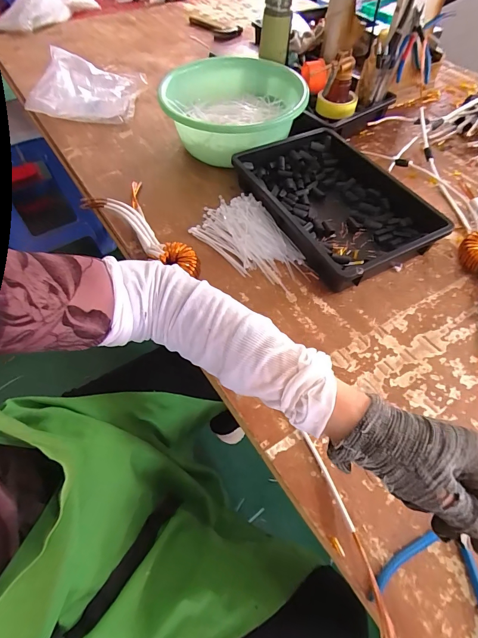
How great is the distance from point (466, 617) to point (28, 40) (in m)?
1.699

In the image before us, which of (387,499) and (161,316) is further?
(387,499)

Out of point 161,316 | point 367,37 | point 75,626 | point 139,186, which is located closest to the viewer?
point 161,316

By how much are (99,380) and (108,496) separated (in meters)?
0.229

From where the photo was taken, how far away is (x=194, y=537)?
51.9cm

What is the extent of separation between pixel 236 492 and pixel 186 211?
83.5cm

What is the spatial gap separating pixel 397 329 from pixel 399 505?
251 mm

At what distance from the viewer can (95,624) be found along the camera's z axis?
1.255ft

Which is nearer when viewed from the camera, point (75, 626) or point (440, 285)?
point (75, 626)

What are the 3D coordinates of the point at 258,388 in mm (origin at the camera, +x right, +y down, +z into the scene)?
(17, 59, 289)

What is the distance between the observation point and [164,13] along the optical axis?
1237 millimetres

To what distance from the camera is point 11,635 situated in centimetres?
24.2

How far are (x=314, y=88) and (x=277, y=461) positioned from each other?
0.949 m

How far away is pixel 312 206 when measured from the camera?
673 mm

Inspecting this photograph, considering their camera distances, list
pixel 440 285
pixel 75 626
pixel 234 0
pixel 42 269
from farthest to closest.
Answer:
pixel 234 0, pixel 440 285, pixel 75 626, pixel 42 269

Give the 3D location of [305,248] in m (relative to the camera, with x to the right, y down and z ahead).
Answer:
(0.112, -0.118, 0.575)

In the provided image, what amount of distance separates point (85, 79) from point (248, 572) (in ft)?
3.652

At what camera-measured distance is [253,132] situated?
64.3 centimetres

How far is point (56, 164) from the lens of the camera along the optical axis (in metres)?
1.196

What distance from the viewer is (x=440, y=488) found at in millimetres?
221

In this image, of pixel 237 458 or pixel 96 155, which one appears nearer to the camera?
pixel 96 155

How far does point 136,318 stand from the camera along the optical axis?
30.3 centimetres

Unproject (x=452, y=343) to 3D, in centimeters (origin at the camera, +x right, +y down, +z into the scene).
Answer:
(32.4, 3.8, 51.8)
